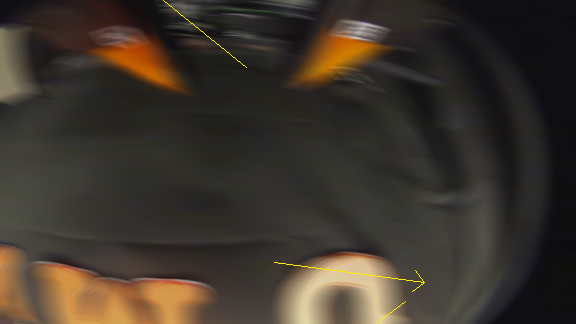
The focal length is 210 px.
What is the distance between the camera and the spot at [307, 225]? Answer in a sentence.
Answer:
The spot at [307, 225] has a depth from the camera of 41.8 centimetres.
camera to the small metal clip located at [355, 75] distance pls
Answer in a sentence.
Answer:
The small metal clip located at [355, 75] has a depth from the camera of 83.5 centimetres.
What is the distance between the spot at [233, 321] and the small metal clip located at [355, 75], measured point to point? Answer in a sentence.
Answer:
The distance separating the spot at [233, 321] and the small metal clip located at [355, 75] is roughly 105.1 centimetres.
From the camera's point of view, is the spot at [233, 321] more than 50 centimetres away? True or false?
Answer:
false
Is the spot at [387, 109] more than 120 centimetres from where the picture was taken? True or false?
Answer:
false
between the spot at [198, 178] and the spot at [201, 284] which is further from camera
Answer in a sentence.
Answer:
Of the spot at [198, 178] and the spot at [201, 284], the one farther from the camera is the spot at [198, 178].
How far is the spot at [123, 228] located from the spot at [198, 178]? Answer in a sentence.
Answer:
The segment joining the spot at [123, 228] and the spot at [198, 178] has a length of 20.4 centimetres.
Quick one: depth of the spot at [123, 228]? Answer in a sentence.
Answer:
The photo places the spot at [123, 228] at a depth of 28.0 centimetres.
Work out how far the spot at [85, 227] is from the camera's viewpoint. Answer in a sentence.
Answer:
Measured from the camera, the spot at [85, 227] is 23.9 centimetres away.
